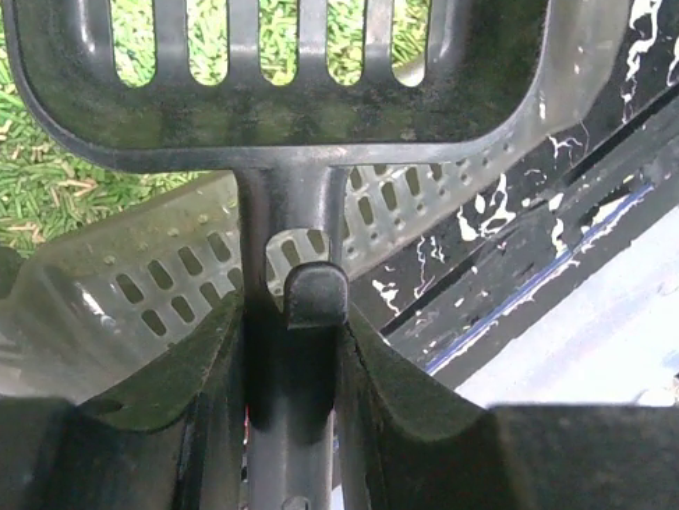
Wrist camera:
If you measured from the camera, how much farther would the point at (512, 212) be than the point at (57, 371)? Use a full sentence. From the camera, the point at (512, 212) is more distant than the point at (57, 371) by 21.4 cm.
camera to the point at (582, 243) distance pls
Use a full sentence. The camera sees the point at (582, 243) at a depth of 43.4 cm.
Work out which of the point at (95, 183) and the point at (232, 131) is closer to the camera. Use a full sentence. From the camera's viewpoint, the closer of the point at (95, 183) and the point at (232, 131) is the point at (232, 131).
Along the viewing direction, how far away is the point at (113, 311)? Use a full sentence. The z-distance from the camera to the point at (113, 311) is 16.0 cm.
